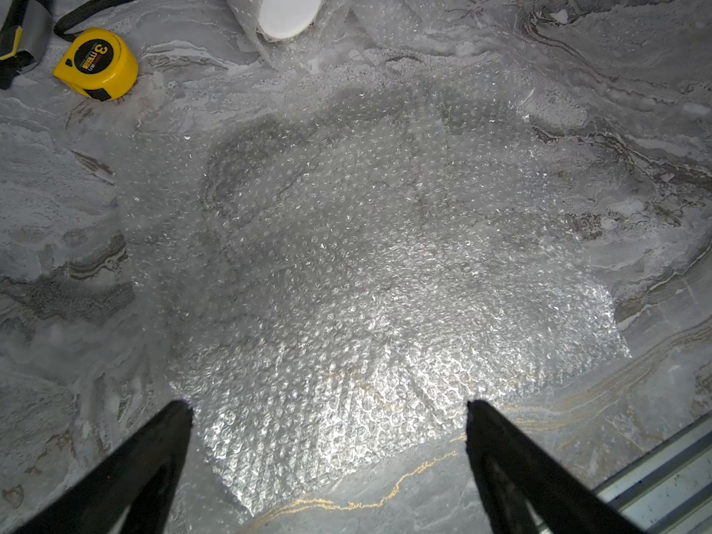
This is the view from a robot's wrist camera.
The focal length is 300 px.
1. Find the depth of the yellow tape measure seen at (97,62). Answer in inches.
Looks like 9.5 inches.
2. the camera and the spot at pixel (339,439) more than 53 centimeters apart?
No
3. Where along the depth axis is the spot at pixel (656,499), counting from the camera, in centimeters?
I'd say 28.4 centimeters.
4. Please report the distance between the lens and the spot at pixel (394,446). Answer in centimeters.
25.6 centimeters.
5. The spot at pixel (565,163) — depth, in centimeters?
It's 32.4 centimeters away.
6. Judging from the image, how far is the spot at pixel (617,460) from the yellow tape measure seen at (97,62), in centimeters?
It comes to 56.3 centimeters.
